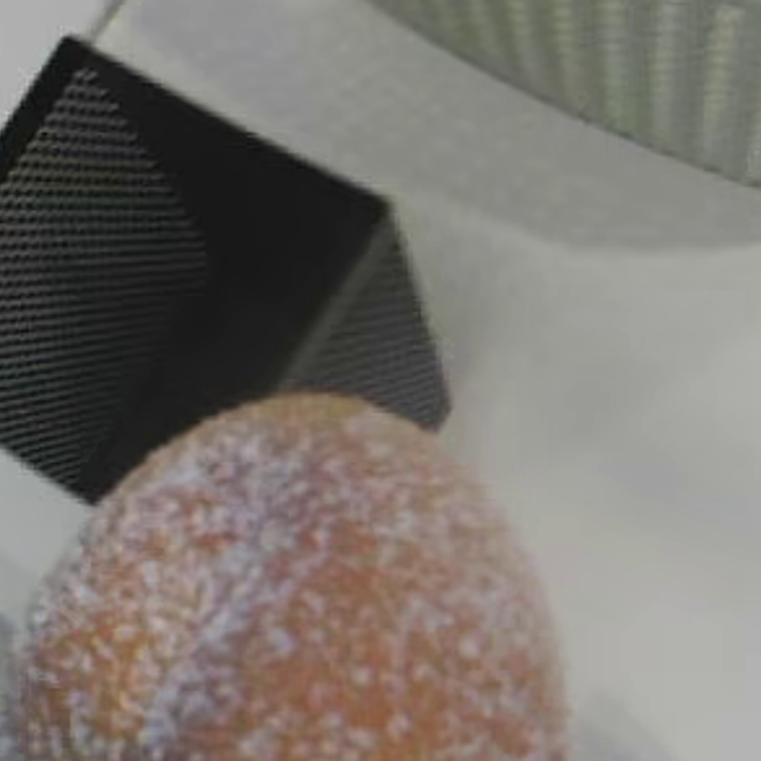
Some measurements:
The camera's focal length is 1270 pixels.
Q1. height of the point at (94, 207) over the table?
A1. It's 87 millimetres up.

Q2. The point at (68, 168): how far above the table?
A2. It's 96 millimetres up.

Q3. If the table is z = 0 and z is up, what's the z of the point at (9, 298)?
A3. Its height is 92 millimetres.

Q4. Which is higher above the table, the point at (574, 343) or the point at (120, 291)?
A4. It's the point at (120, 291).

